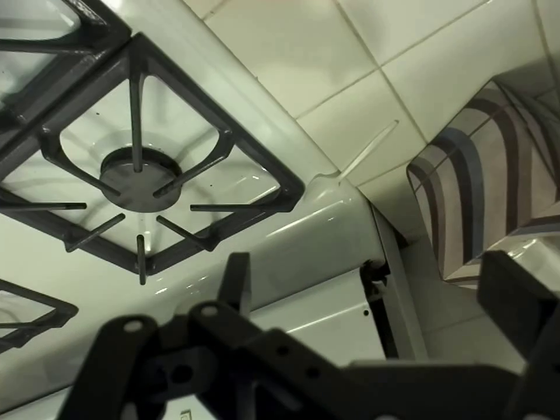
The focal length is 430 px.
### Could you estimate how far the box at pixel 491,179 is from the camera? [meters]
about 0.320 m

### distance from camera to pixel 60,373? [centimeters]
about 78.6 cm

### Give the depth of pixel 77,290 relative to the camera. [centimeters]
about 60.0 cm

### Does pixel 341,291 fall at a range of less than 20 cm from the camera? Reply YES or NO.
NO

